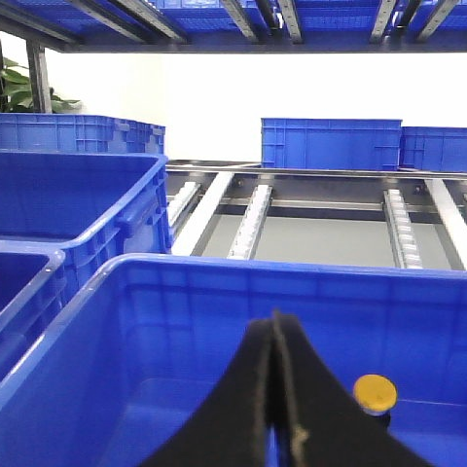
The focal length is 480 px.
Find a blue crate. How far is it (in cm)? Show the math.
Location: (296, 143)
Edges: (261, 143), (398, 145)
Size in the image = √((398 − 261)² + (145 − 143)²) = 137 px
Actual size ≈ 41.3 cm
Depth = focal length × actual size ÷ size in the image = 480 × 41.3 ÷ 137 = 144.7 cm
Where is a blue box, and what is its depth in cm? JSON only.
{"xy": [429, 148], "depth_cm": 176.5}
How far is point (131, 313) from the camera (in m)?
0.510
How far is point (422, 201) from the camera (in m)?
1.105
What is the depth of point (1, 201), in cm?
85.0
